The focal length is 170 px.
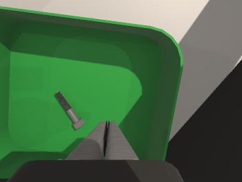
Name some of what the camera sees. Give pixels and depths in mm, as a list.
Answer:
- bolt (70, 111): 263 mm
- bin (50, 61): 257 mm

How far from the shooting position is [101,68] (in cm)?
25.8

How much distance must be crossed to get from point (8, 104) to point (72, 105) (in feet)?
0.335

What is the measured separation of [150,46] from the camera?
0.248 m

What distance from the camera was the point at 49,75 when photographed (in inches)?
10.30

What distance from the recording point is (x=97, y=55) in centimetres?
25.3

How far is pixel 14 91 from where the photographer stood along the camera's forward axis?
0.884 feet

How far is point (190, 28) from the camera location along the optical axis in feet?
0.800

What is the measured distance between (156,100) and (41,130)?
18.9 cm

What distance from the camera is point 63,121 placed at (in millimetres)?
280

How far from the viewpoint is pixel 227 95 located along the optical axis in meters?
0.799

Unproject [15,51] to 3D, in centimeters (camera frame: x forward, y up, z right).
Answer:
(25.4, 5.9, -16.0)

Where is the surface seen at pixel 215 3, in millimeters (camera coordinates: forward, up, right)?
(235, 121, 131)
